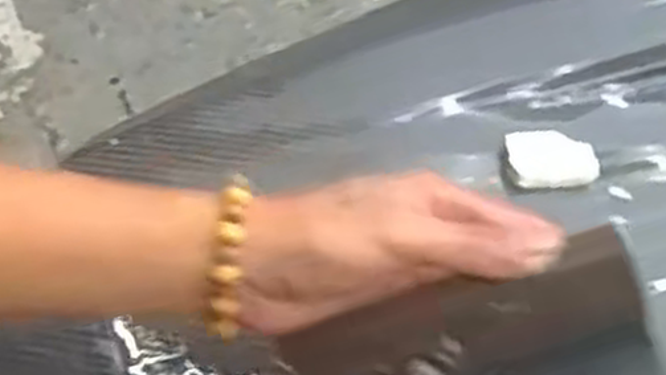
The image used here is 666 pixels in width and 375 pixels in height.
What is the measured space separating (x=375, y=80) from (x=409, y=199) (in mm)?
219

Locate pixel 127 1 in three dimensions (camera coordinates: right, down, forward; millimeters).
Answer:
(-201, -181, 1009)

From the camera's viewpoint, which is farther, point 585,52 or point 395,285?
point 585,52

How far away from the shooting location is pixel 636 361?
1.424 ft

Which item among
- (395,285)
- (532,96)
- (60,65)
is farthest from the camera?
(60,65)

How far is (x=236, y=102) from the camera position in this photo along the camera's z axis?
63.9 cm

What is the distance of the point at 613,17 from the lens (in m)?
0.69

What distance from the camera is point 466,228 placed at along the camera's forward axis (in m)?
0.44

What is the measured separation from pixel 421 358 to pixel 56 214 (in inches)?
6.52

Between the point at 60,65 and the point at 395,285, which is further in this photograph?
the point at 60,65

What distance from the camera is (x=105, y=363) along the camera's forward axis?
0.55 m

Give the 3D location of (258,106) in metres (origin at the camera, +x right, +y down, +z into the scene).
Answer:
(-0.046, -0.049, 0.638)

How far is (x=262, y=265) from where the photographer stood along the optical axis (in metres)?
0.43

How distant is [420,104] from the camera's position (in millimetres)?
639

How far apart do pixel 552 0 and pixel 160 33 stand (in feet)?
1.42

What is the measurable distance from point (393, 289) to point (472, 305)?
0.03 meters

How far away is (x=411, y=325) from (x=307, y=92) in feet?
0.77

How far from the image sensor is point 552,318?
1.452ft

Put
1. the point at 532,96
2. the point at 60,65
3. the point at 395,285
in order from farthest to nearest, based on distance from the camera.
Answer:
the point at 60,65 > the point at 532,96 > the point at 395,285

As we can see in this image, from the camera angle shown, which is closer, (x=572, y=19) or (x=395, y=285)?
(x=395, y=285)

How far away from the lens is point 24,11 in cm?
99.0

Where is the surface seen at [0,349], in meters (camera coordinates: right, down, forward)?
(-0.178, 0.086, 0.543)

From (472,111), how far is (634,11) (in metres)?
0.15
